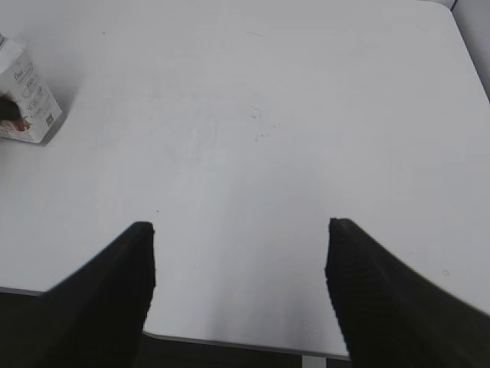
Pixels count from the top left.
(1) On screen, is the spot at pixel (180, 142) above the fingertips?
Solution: yes
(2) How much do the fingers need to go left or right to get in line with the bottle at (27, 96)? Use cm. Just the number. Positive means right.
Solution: -22.2
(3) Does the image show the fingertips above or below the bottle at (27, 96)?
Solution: below
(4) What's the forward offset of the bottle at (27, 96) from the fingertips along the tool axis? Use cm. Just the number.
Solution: 30.2
